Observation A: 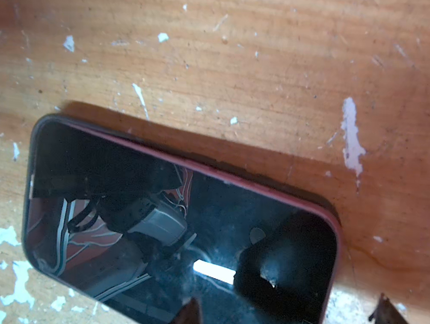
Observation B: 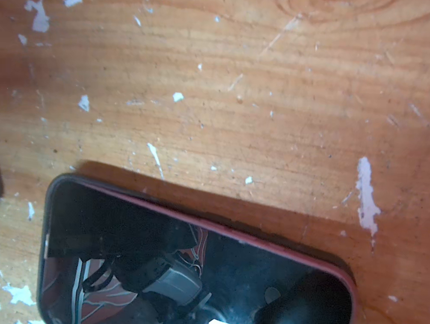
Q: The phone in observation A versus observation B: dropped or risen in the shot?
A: Risen.
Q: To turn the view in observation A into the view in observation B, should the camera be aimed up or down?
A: Up.
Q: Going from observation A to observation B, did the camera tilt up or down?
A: Up.
